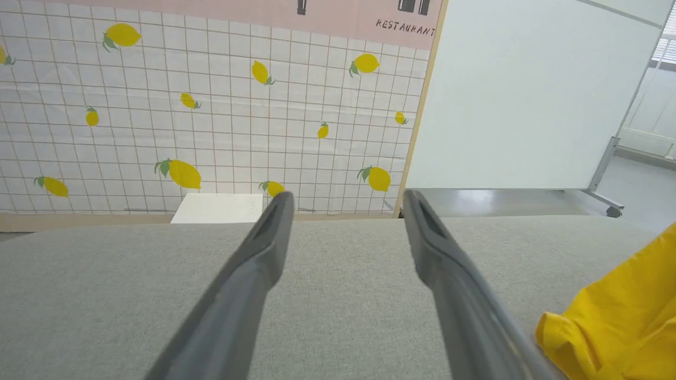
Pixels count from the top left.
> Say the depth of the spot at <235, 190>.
88.8 centimeters.
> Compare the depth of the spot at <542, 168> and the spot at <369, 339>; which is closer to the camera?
The spot at <369, 339>.
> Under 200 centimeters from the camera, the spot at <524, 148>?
Yes.
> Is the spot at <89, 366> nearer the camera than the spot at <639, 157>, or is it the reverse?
The spot at <89, 366>.
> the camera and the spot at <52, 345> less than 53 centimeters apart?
Yes.
